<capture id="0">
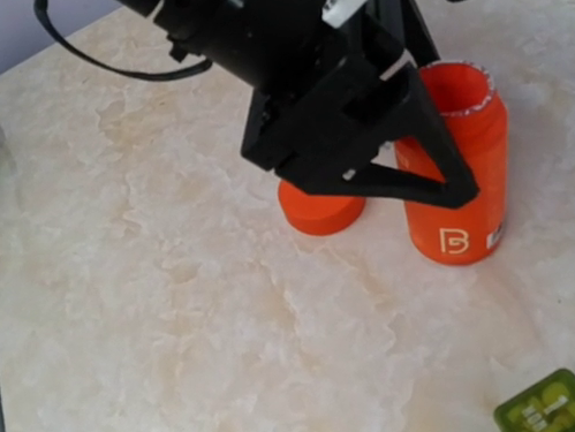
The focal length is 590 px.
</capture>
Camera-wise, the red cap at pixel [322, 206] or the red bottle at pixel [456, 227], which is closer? The red bottle
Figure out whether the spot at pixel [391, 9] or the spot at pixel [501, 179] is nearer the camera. The spot at pixel [391, 9]
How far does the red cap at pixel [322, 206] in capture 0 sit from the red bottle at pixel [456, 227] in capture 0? ~8.8 centimeters
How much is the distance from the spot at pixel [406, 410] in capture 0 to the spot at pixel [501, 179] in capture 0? ~11.9 centimeters
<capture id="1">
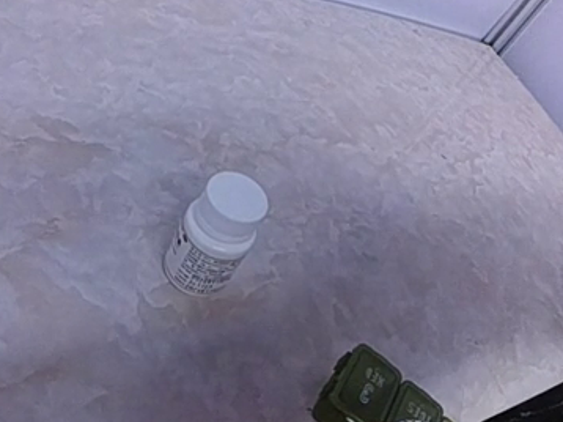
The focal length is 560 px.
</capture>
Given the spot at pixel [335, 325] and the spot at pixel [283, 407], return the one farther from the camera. The spot at pixel [335, 325]
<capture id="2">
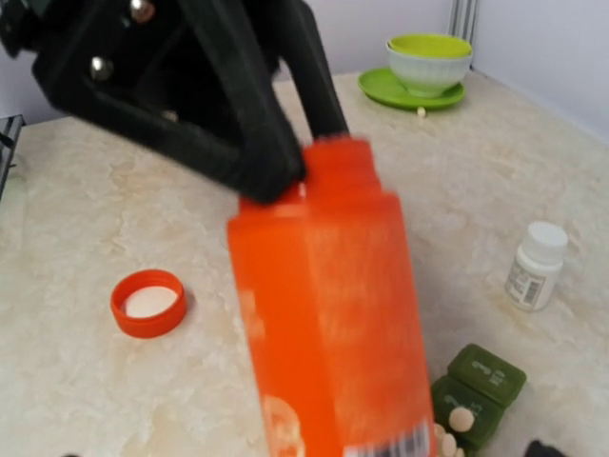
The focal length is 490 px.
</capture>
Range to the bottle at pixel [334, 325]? ~11.8 centimeters
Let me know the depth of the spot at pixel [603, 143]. ~55.7 centimeters
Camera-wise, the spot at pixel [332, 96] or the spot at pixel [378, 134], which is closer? The spot at pixel [332, 96]
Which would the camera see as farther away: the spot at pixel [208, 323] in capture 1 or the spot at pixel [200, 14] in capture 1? The spot at pixel [200, 14] in capture 1
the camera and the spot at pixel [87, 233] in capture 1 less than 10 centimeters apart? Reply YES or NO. NO
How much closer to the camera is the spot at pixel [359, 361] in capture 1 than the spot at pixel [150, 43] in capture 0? 29.3 centimeters
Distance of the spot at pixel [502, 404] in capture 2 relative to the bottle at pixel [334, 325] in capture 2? ~17.4 centimeters
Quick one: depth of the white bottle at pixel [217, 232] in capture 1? ~23.5 centimeters
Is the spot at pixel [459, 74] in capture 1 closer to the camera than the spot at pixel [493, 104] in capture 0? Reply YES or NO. NO
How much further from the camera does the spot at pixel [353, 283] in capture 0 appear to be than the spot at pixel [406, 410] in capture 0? ~5.2 centimeters
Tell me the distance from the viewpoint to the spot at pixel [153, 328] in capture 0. ~34.2 centimeters
